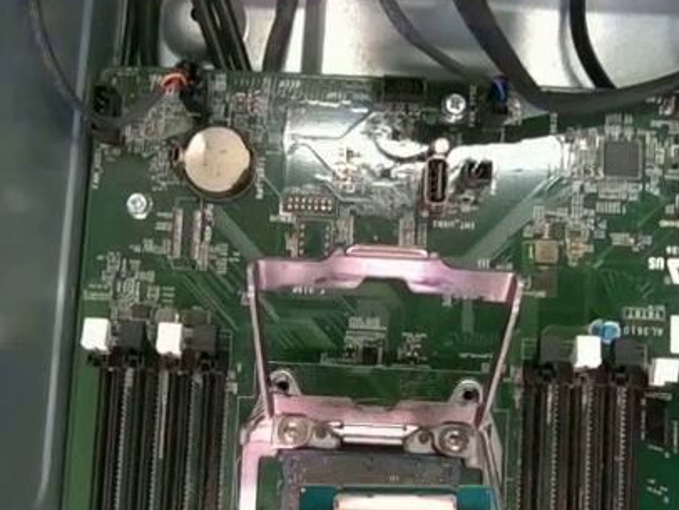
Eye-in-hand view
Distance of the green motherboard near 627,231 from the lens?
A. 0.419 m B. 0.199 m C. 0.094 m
B
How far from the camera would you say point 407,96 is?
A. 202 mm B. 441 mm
A
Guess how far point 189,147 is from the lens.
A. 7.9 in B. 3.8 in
A
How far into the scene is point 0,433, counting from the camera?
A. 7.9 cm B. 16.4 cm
B
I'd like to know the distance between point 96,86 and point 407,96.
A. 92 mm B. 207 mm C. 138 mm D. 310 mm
A
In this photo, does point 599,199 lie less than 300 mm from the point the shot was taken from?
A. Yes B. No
A
